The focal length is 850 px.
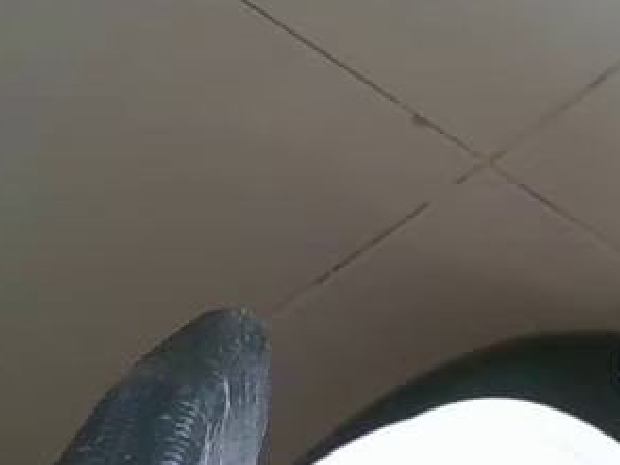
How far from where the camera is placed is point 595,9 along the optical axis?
0.261 m

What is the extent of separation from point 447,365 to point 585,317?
7.1cm

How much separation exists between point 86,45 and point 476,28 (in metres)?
0.128

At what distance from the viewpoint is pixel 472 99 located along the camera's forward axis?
294 millimetres

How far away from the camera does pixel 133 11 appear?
0.911 ft

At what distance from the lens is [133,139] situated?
32.4 cm

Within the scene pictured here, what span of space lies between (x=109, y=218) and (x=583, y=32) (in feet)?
0.665

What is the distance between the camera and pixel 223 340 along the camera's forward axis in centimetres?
8.8

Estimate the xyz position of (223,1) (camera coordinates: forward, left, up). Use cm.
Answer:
(27.1, 2.7, 7.2)

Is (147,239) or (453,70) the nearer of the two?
(453,70)

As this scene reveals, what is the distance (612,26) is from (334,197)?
123mm

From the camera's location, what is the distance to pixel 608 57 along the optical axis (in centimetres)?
27.5

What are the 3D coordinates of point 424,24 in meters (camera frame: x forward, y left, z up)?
(0.272, -0.037, 0.066)

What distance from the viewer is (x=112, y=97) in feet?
1.008

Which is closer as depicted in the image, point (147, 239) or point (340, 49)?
point (340, 49)

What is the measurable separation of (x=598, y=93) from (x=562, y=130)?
2.0 centimetres

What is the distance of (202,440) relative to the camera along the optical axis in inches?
2.76

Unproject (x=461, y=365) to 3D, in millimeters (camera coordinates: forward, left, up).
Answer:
(402, -73, -64)

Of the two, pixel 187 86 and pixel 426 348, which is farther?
pixel 426 348

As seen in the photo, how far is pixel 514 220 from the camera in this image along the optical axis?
1.110ft

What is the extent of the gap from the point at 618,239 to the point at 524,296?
0.166ft
